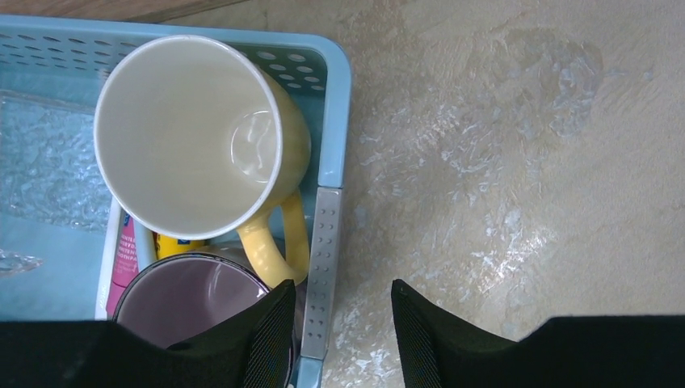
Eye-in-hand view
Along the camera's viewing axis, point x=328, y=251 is 15.5 cm out.
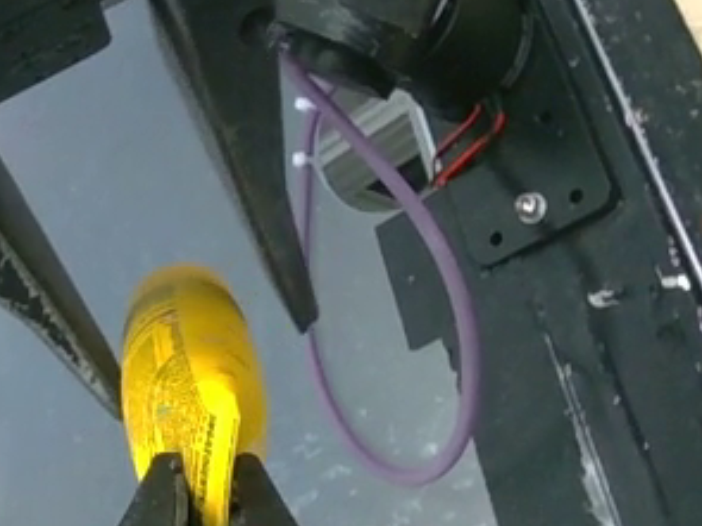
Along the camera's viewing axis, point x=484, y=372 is 45.9 cm out.
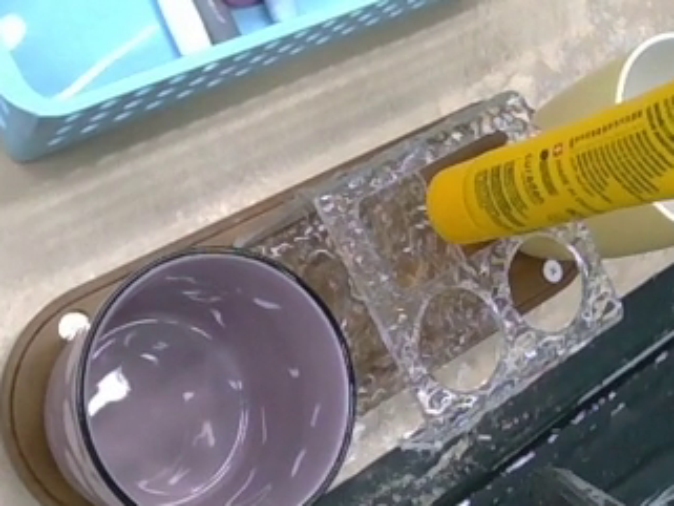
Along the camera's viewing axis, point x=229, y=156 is 41.3 cm out.
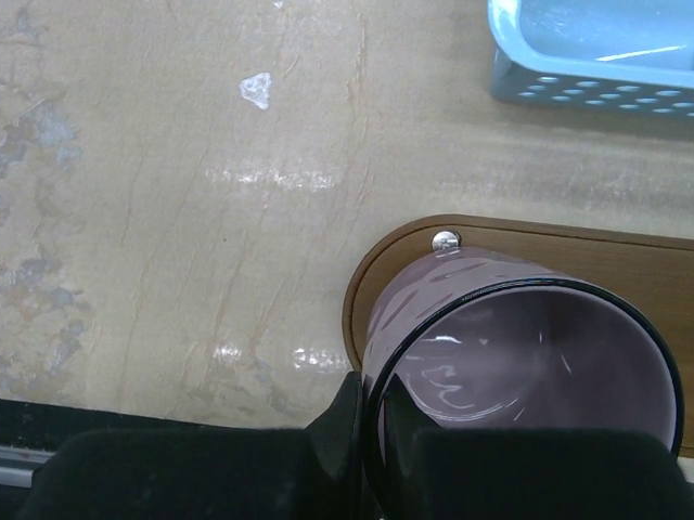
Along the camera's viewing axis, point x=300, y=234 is 24.5 cm out.
